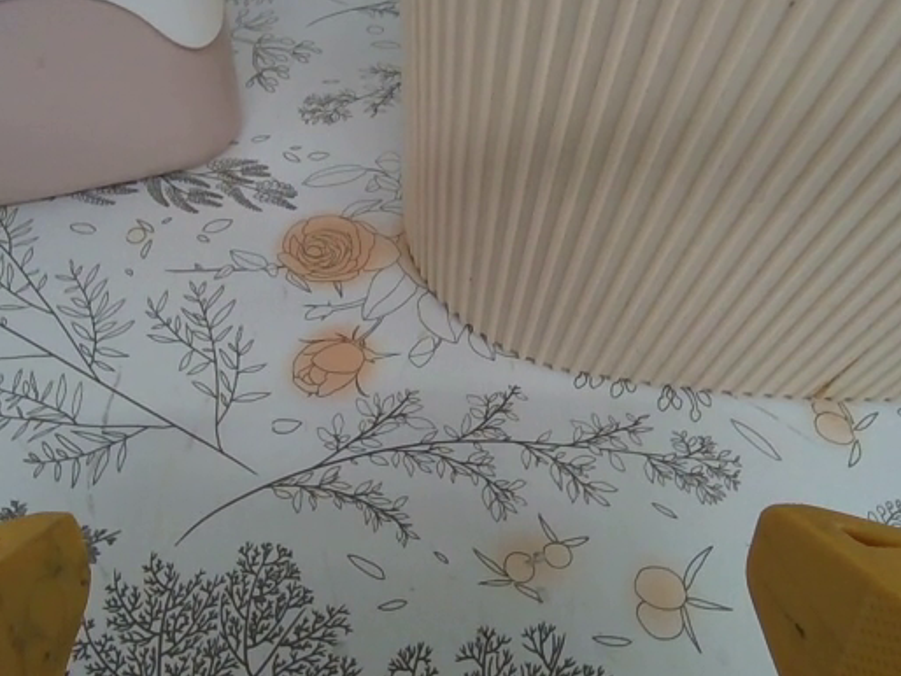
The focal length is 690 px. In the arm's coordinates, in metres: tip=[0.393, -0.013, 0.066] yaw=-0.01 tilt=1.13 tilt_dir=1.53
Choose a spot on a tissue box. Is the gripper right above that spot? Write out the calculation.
Tissue box: pixel (42, 25)
Going straight down, the gripper lands at: (401, 643)
Error right in the image ≈ -0.088 m
Error up in the image ≈ 0.122 m
Image right, in the arm's axes = (cos(yaw), sin(yaw)) = (cos(-0.01), sin(-0.01)) = (1.000, -0.010)
Image up, in the arm's axes = (-sin(yaw), cos(yaw)) = (0.010, 1.000)
Move = error right × image right + error up × image up = -0.088 × (1.000, -0.010) + 0.122 × (0.010, 1.000) = (-0.087, 0.123) m
Goal = tip + move = (0.393, -0.013) + (-0.087, 0.123) = (0.306, 0.110) m
Length of the move = √((-0.087)² + 0.123²) = 0.151 m
Lined up (within 0.02 m)? 0.151 ≥ 0.02, so no
